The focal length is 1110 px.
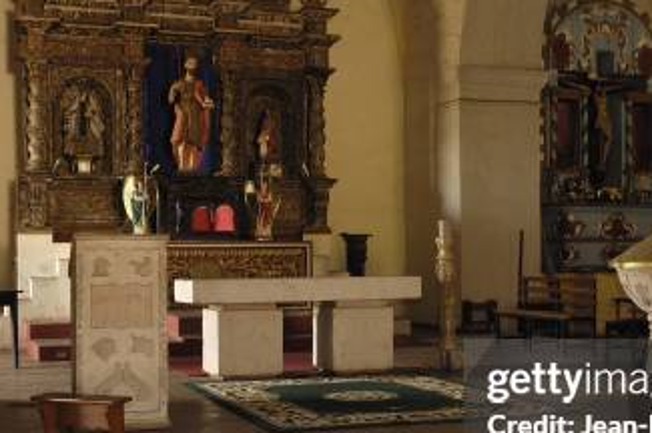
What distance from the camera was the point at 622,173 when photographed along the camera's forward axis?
625 inches

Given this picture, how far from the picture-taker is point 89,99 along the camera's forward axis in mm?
13355

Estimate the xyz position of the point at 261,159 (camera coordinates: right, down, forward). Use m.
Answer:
(-0.80, -0.71, 13.89)

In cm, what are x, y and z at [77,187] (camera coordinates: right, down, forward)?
(-291, -34, 1309)

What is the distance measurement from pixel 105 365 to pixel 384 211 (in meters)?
8.28

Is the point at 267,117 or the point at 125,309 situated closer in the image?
the point at 125,309

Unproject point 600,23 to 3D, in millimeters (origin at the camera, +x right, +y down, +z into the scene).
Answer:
(3919, -2757, 15869)

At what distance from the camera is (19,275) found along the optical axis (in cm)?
1259

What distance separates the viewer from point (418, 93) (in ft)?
47.7

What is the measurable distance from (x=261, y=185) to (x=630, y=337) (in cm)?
473

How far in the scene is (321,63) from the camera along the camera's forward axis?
1417 centimetres

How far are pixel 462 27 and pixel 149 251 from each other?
7.17 m

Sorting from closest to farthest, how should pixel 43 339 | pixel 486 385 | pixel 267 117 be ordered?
pixel 486 385 → pixel 43 339 → pixel 267 117

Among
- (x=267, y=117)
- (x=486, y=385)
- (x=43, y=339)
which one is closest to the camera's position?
(x=486, y=385)

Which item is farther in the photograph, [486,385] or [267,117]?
[267,117]

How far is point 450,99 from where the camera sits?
13.5m

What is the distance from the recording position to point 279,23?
45.9 feet

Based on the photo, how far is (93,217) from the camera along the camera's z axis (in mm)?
13097

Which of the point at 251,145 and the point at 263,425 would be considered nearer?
the point at 263,425

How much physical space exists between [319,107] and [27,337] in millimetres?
4723

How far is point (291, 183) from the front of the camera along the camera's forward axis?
14.0 m

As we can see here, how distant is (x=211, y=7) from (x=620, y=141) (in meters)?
6.20

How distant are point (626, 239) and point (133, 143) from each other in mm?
6960
